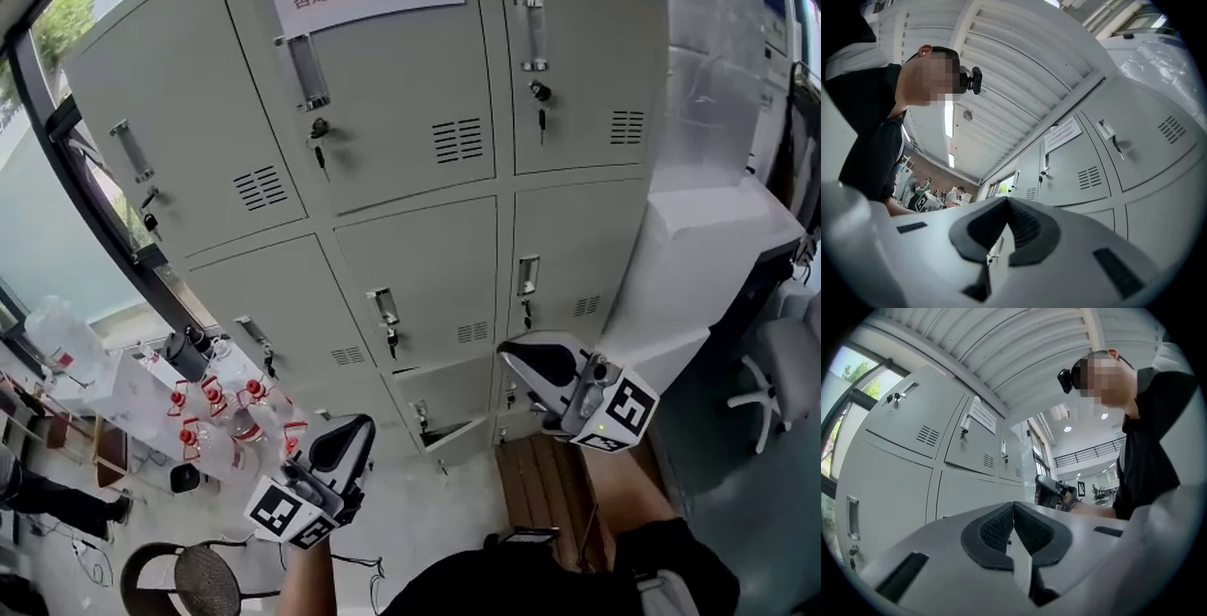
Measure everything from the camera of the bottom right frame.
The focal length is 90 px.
Relative to the camera, is the spot at (1052, 430) farther off than the spot at (1043, 377)? Return a boolean.

True

what is distance of the spot at (1083, 433) to the camera
No need to be exact. Answer in a sentence.

From the viewpoint of this photo, the spot at (1083, 433) is 18ft away.

ok so the spot at (1007, 424) and the spot at (1088, 447), which one is further away from the camera in this shot
Answer in a sentence.

Comparing the spot at (1088, 447) and the spot at (1007, 424), the more distant object is the spot at (1088, 447).

Which is the more faraway one, the spot at (1066, 440) or the spot at (950, 483)? Answer in a sentence.

Of the spot at (1066, 440) and the spot at (950, 483), the camera is farther from the spot at (1066, 440).

